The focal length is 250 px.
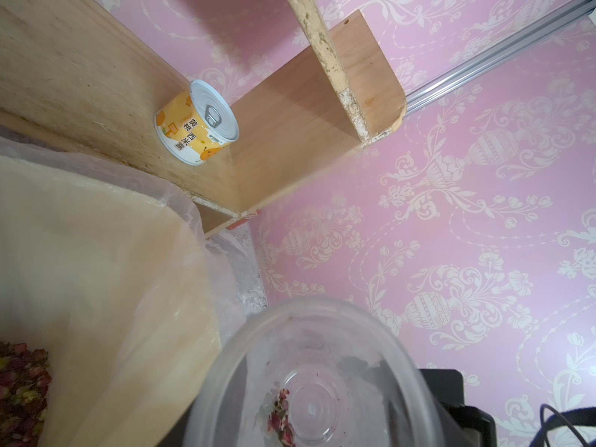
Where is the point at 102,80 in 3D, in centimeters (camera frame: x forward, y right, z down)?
(26.7, -19.7, -13.7)

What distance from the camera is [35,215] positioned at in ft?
0.558

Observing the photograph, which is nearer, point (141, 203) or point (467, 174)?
point (141, 203)

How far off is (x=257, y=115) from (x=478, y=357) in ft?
2.125

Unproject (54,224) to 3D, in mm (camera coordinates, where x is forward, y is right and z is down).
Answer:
(182, -165, 0)

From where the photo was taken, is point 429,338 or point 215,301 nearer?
point 215,301

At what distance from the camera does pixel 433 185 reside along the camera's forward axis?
61.5 centimetres

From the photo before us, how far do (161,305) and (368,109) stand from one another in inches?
11.60

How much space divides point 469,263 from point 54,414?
70.5 cm

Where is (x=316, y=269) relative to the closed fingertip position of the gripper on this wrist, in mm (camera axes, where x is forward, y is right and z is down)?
(641, 51, 76)

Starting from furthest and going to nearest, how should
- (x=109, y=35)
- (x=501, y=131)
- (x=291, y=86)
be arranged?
(x=501, y=131) → (x=291, y=86) → (x=109, y=35)

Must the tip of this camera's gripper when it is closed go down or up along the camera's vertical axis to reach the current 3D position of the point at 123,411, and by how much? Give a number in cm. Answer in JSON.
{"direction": "down", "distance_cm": 8.8}

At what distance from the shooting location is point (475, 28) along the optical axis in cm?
50.0

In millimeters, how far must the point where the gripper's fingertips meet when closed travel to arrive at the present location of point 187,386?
150

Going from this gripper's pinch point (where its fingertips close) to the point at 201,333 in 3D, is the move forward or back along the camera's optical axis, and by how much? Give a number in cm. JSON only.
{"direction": "forward", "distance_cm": 10.6}

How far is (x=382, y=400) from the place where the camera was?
72mm

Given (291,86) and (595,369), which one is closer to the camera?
(291,86)

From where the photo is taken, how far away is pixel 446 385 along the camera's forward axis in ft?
0.550

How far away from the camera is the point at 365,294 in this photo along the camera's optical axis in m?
0.661

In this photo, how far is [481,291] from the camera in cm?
54.1

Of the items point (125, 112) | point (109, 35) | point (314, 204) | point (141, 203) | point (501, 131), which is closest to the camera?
point (141, 203)

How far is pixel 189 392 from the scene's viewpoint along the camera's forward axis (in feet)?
0.643

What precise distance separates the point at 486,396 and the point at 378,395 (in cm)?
65.3

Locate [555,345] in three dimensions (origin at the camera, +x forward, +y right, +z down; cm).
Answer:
(47.1, 51.6, 22.8)

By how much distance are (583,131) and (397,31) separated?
445 millimetres

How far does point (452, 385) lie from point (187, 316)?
0.198 m

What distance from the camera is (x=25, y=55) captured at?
21.4 centimetres
